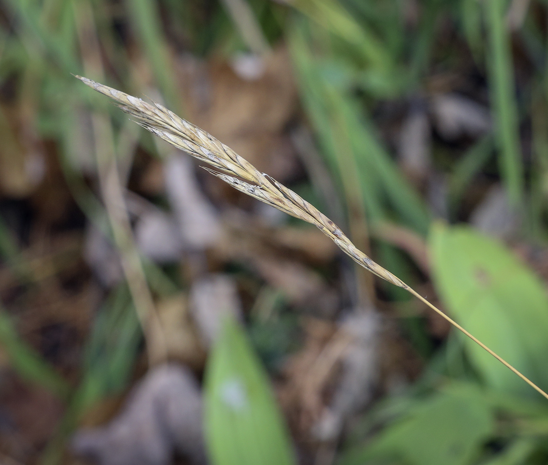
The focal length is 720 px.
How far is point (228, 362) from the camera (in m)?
0.241
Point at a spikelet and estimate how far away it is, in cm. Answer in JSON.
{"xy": [235, 169], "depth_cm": 16.3}
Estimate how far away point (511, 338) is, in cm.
23.4
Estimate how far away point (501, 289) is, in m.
0.237
